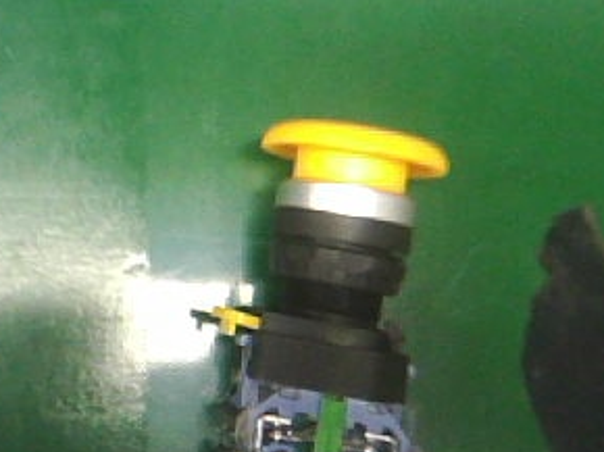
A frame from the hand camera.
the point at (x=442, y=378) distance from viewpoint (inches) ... 9.4
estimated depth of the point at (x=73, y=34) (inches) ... 8.9
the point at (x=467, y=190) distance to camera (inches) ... 9.6
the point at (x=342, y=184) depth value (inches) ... 8.5
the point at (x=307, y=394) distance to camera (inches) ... 8.3
